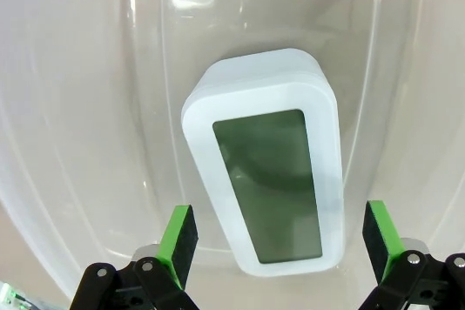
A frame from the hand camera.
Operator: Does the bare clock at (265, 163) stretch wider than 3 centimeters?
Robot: yes
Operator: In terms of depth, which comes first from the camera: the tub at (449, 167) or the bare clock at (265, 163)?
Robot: the bare clock
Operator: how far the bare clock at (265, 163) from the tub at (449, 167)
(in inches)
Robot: 5.4 inches
